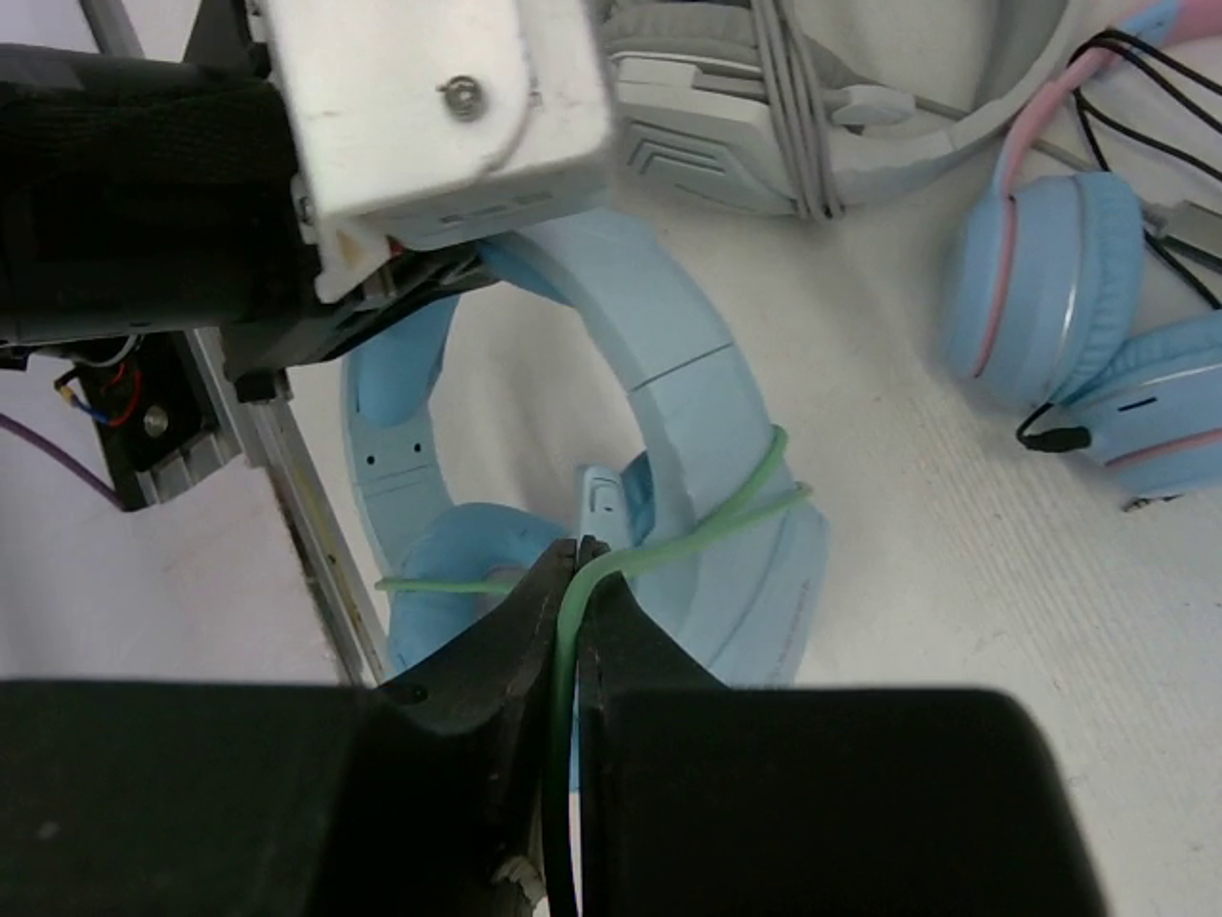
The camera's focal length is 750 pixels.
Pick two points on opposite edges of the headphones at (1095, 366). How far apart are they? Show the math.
True size ≈ 14.0 cm
Edge pixels: (1004, 146), (1150, 497)
Apparent size = √((1150 - 1004)² + (497 - 146)²) = 380 px
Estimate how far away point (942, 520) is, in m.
0.33
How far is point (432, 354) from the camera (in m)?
0.29
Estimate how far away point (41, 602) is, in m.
0.52
